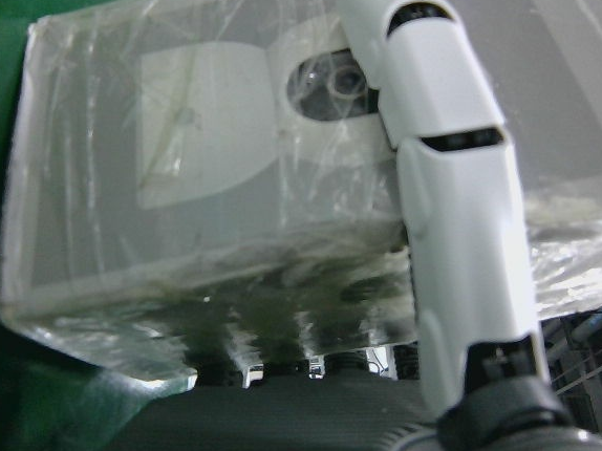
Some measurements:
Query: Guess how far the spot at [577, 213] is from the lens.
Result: roughly 0.140 meters
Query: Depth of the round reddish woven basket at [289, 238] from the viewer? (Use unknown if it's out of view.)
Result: unknown
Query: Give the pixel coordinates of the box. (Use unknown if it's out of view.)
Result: [203, 194]
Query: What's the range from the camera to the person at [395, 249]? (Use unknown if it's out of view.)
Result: unknown
